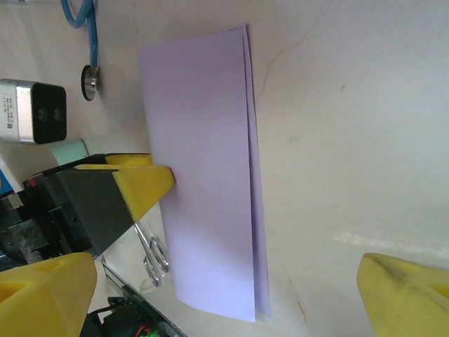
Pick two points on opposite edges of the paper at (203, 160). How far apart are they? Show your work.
Real size ~ 19.9 cm
Edges: (192, 38), (218, 314)
Size in pixels = sqrt((218 - 192)**2 + (314 - 38)**2) = 277 px
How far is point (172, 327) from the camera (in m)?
0.404
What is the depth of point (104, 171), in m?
0.171
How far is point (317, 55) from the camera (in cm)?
11.9
